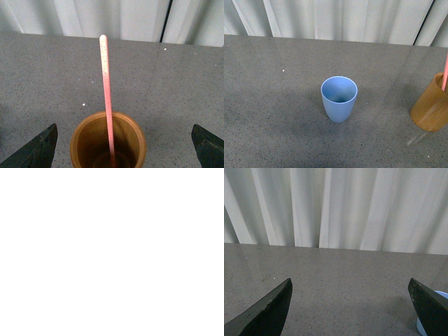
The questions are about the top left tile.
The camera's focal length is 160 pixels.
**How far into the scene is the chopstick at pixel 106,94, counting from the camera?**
roughly 173 millimeters

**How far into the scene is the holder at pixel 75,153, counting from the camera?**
roughly 167 millimeters

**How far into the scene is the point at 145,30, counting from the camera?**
roughly 486 millimeters

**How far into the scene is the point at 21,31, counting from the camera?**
roughly 565 millimeters

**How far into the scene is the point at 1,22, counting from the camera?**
roughly 584 millimeters

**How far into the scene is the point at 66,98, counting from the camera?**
roughly 370 millimeters

